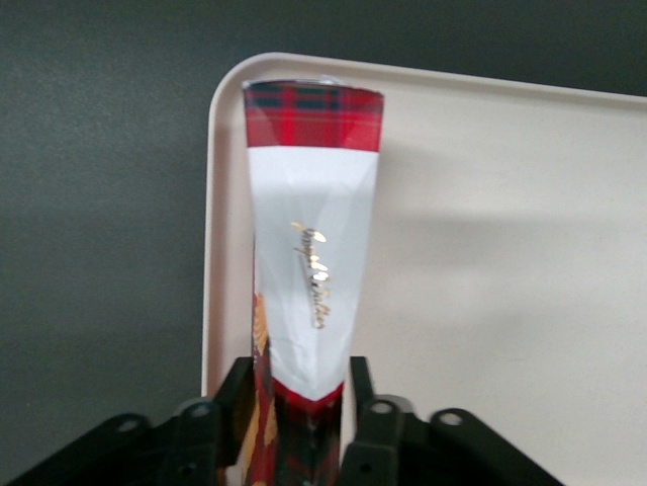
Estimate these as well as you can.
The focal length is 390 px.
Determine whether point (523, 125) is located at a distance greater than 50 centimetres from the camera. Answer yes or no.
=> No.
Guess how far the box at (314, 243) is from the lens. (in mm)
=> Approx. 116 millimetres.
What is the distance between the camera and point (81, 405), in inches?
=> Approx. 8.8 inches.
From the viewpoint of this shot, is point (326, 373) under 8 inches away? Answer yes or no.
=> Yes.
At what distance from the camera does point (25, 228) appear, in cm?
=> Approx. 20.4 centimetres.
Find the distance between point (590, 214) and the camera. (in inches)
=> Approx. 9.2 inches.
